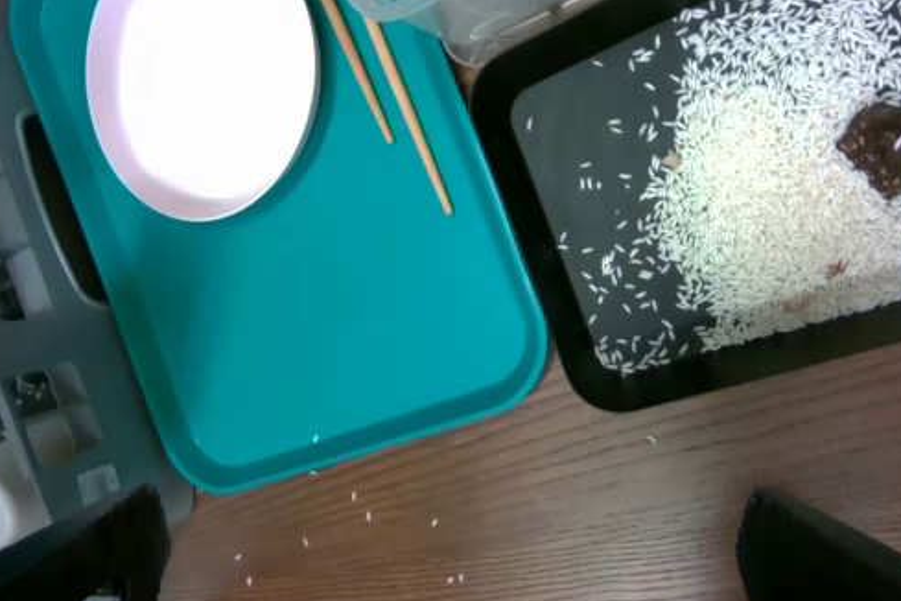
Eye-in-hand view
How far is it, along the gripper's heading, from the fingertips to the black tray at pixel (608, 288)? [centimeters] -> 22.5 centimeters
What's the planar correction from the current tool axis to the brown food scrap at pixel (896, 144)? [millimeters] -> 199 millimeters right, 23 millimeters up
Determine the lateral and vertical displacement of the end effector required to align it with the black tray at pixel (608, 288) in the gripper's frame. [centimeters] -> 8.4 centimeters right, 5.9 centimeters down
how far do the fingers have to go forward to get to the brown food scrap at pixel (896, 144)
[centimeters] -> 20.0 centimeters
